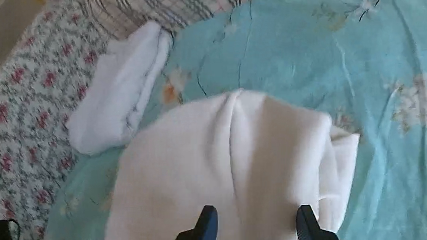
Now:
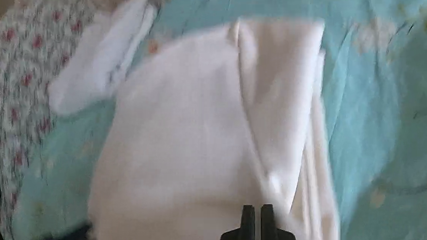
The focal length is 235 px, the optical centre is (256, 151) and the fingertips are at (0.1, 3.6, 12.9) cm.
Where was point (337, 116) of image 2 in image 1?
[367, 237]
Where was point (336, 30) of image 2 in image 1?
[374, 95]
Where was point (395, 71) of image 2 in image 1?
out of view
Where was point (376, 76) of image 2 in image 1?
[419, 170]
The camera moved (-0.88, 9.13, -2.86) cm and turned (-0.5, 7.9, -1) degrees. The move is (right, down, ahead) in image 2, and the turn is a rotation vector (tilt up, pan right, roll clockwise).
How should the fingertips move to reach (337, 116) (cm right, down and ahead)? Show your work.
Match in image 1: (367, 237)
Lens distortion: too large to triangulate
Depth by eye ≈ 19.2 cm
Right of the camera ≈ 7.0 cm
Down from the camera ≈ -3.1 cm
Offset = (right, down, depth) − fingertips = (7.0, -3.1, 19.2) − (0.1, 3.6, 12.9) = (6.9, -6.7, 6.3) cm
Would closing now pinch that exact spot? no
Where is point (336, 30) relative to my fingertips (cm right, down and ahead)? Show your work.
Match in image 1: (374, 95)
Lens distortion: too large to triangulate
Depth by eye ≈ 24.7 cm
Right of the camera ≈ 9.7 cm
Down from the camera ≈ -14.7 cm
Offset = (right, down, depth) − fingertips = (9.7, -14.7, 24.7) − (0.1, 3.6, 12.9) = (9.6, -18.3, 11.8) cm
Would closing now pinch that exact spot? no
